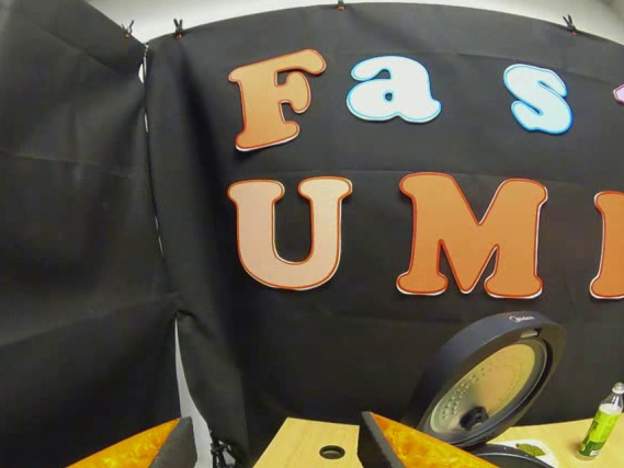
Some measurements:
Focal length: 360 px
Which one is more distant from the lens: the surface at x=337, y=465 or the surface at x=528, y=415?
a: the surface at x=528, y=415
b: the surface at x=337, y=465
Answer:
a
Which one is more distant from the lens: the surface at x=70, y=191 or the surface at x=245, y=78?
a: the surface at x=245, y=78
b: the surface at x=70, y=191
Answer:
a
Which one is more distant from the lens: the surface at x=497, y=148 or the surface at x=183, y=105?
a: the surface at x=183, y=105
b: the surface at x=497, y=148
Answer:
a
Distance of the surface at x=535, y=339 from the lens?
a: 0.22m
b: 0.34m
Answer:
b
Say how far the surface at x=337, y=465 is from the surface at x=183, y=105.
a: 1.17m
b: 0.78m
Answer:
a
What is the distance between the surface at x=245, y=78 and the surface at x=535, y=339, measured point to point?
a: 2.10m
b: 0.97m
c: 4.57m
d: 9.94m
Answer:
b
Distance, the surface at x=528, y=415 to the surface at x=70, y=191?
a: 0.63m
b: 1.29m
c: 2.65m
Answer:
b
